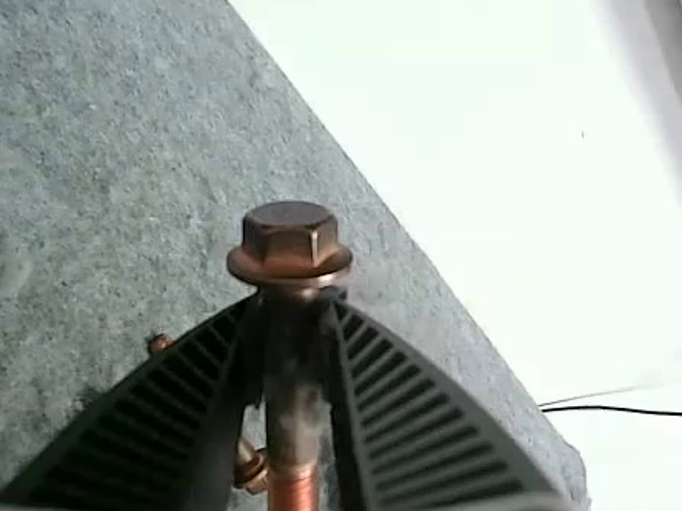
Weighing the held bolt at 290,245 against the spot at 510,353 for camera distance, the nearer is the held bolt at 290,245.
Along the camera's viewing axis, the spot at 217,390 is 105 mm out.
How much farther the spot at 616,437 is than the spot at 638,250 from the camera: 203 mm.
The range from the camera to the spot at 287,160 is 427 mm.
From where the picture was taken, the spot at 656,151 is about 523 mm away.
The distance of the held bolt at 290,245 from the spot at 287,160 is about 318 mm.
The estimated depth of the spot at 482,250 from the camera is 595 mm.
